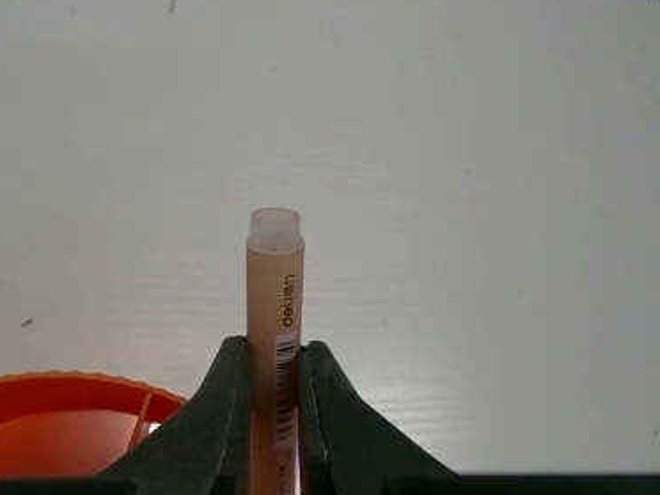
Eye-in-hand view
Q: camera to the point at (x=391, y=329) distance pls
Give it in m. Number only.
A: 0.307
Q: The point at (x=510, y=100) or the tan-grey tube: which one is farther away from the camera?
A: point at (x=510, y=100)
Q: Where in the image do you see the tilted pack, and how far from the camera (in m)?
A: Not in view
